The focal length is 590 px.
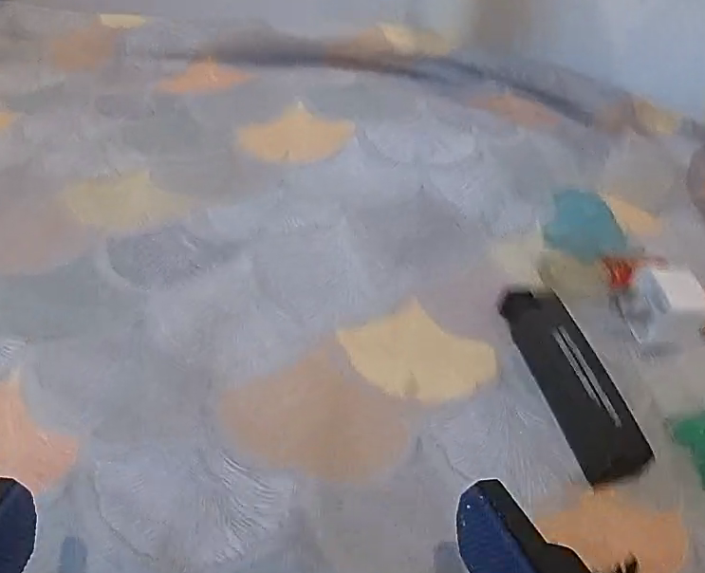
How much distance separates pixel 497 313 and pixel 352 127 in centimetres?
12.8

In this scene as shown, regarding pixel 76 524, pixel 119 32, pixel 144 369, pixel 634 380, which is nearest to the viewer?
pixel 76 524

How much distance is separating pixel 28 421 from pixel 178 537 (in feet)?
0.191

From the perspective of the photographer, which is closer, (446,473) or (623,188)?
(446,473)

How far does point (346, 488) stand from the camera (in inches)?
6.06

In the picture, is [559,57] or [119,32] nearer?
[119,32]

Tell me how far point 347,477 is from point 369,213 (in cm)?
12.5

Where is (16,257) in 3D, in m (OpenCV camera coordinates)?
(-0.129, -0.013, 0.199)

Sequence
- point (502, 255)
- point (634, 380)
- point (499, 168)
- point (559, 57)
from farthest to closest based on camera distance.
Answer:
point (559, 57) → point (499, 168) → point (502, 255) → point (634, 380)

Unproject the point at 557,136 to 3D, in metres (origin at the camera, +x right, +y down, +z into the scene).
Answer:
(0.126, -0.090, 0.330)

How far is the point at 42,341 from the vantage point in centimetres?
17.2

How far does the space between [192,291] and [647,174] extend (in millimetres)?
307

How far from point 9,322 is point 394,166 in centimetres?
18.3

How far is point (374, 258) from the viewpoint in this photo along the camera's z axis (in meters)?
0.230

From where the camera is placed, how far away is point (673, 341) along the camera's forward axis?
22.3 cm

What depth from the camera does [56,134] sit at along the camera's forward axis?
27.6 cm

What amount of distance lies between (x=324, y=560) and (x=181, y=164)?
0.642ft

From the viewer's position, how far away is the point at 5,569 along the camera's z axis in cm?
8.3

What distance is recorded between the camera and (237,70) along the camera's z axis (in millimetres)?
336

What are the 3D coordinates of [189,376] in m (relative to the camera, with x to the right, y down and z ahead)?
(-0.050, 0.028, 0.173)

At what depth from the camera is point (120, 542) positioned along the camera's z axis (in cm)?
12.8

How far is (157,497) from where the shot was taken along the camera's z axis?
5.52 inches

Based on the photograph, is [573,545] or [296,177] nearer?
[573,545]
